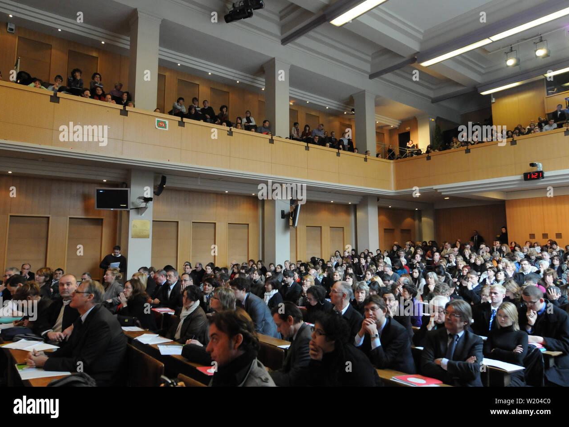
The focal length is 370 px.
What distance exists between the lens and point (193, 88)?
42.4 ft

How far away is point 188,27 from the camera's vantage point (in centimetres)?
1042

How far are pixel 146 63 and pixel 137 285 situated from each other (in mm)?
6788

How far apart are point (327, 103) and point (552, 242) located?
31.4 feet

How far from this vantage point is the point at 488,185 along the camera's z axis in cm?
1221

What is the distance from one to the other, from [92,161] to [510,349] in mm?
8681

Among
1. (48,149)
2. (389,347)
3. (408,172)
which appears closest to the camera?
(389,347)

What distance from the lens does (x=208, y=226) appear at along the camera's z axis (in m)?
12.0

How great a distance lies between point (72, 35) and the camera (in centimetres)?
1039

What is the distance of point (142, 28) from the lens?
31.4ft

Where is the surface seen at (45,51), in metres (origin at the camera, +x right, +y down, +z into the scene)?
(-6.64, -4.49, 10.25)

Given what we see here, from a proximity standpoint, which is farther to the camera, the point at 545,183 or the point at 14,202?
the point at 545,183

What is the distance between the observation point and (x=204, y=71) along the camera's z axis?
12.6m

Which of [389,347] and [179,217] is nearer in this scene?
[389,347]

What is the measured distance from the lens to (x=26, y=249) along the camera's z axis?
29.5 feet

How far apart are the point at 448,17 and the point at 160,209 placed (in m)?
10.9

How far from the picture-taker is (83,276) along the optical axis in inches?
264

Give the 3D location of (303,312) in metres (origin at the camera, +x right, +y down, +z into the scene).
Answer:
(0.29, 1.49, 5.56)

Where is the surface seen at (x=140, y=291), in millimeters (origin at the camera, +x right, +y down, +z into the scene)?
(-1969, 1070, 5053)

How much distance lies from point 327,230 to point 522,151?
705 centimetres

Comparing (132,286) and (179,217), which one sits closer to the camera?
(132,286)

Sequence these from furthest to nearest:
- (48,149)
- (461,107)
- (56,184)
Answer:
(461,107) > (56,184) > (48,149)

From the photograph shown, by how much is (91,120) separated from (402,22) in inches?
392
